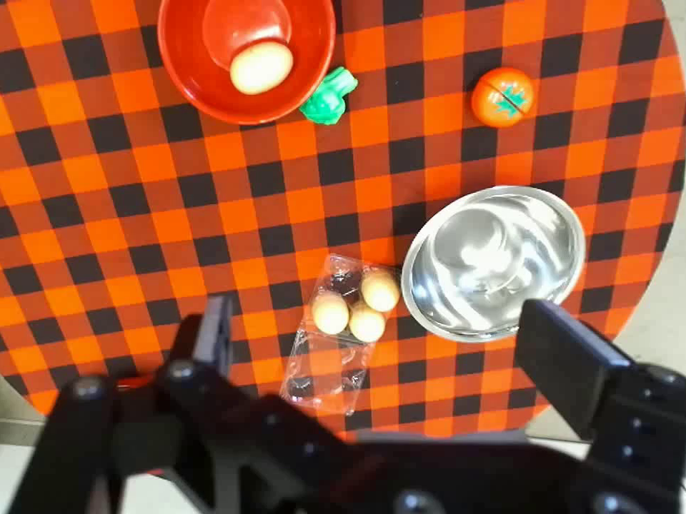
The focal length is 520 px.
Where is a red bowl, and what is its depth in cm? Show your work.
Position in the image: (194, 42)
Endpoints: (163, 62), (329, 62)
Span in the image = 329 - 163 = 166 px
Real span ~ 15.8 cm
Distance from the camera = focal length * real span / span in the image = 520 * 15.8 / 166 = 49.5 cm
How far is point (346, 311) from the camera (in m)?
0.643
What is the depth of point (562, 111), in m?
0.580
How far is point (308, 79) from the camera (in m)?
0.521
